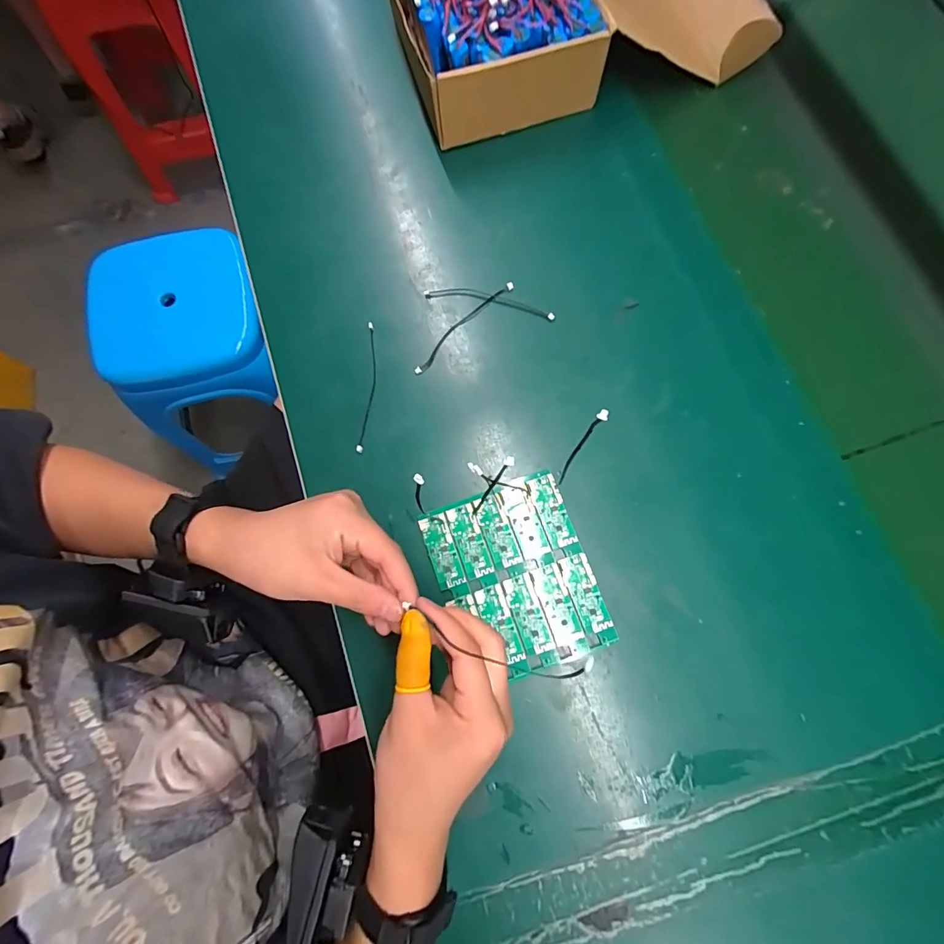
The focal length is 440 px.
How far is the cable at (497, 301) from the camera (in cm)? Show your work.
Opposite edges: (424, 292), (555, 315)
Real size ≈ 12.9 cm
Size in pixels = √((555 - 424)² + (315 - 292)²) = 133 px
Distance = focal length × real size / size in pixels = 440 × 12.9 / 133 = 42.7 cm
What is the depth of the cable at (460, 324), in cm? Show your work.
Opposite edges: (414, 372), (511, 281)
Real size ≈ 12.6 cm
Size in pixels = √((511 - 414)² + (372 - 281)²) = 133 px
Distance = focal length × real size / size in pixels = 440 × 12.6 / 133 = 41.7 cm
